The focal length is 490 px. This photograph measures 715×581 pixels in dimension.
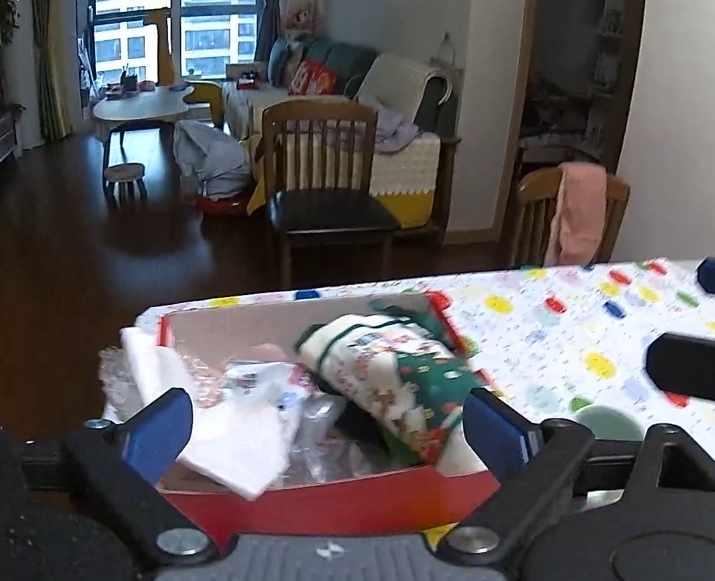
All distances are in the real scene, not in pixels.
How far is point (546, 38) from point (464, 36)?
2.31 meters

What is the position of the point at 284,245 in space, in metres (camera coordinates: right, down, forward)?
(-0.237, -0.148, 1.612)

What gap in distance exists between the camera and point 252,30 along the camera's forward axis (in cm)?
440.3

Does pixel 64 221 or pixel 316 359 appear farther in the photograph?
pixel 64 221

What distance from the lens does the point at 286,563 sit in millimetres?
52

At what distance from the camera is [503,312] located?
696mm

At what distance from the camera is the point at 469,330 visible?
0.65 m

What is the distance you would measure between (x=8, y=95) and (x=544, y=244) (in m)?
4.36

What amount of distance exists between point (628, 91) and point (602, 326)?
2.47 metres

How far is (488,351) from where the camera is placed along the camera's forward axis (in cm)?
61.8

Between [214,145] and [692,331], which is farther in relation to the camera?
[214,145]

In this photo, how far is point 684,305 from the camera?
0.75 metres

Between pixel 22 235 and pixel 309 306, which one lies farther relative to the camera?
pixel 22 235

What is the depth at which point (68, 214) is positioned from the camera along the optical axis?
8.512 ft

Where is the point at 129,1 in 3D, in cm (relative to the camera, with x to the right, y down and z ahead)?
(-217.6, -280.8, 386.6)

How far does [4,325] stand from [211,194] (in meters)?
1.27

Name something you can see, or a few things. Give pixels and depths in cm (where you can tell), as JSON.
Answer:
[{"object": "printed white packet", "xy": [268, 386], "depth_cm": 40.6}, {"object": "wooden chair", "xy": [327, 192], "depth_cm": 189.2}, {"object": "pale green cup", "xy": [602, 422]}]

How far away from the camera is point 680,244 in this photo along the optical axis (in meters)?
1.15
